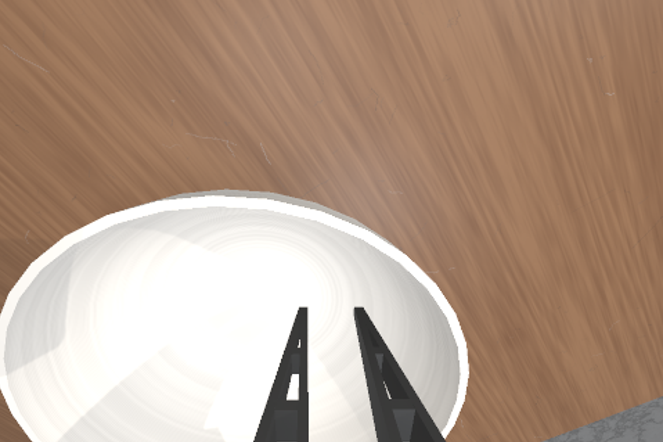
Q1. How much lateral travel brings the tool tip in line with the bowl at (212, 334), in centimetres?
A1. Left by 6.6 cm.

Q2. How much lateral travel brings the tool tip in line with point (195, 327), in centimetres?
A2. Left by 7.5 cm.

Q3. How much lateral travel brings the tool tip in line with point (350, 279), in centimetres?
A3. Right by 1.3 cm.

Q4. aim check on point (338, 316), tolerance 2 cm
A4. Nope.

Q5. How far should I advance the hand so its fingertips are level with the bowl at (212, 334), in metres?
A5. 0.034 m.

